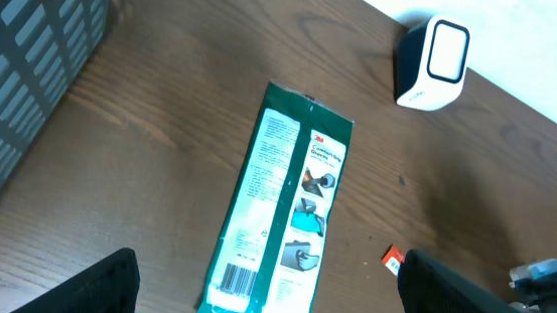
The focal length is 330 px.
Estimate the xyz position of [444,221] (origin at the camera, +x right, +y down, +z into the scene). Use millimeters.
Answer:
(261, 103, 523)

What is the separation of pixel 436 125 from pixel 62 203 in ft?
1.788

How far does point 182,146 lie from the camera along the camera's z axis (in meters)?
0.381

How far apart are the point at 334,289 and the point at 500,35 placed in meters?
0.482

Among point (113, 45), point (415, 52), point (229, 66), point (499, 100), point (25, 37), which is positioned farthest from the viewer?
point (499, 100)

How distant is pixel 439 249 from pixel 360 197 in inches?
6.35

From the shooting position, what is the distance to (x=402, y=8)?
21.18 inches

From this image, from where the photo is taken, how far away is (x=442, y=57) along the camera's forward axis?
1.570 feet

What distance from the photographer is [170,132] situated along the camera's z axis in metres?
0.378

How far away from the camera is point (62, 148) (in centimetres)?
33.1

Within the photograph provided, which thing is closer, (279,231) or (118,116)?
(118,116)

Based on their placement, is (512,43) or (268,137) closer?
(268,137)

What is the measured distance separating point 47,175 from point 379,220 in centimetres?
41.3

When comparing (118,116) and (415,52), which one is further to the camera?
(415,52)

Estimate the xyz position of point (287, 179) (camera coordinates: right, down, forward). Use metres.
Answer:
(0.011, 0.029, 0.413)

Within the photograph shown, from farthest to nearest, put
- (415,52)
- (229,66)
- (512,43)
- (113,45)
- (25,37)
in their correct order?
(512,43) → (415,52) → (229,66) → (113,45) → (25,37)

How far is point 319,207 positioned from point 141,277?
8.76 inches

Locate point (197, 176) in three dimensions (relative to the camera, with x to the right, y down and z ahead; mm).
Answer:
(-95, 24, 382)

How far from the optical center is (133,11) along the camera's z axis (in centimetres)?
38.5

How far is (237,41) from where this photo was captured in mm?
433

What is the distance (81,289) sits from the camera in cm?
6.8

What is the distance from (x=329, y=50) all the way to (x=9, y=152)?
16.14 inches

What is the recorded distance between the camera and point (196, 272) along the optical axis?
1.190 feet
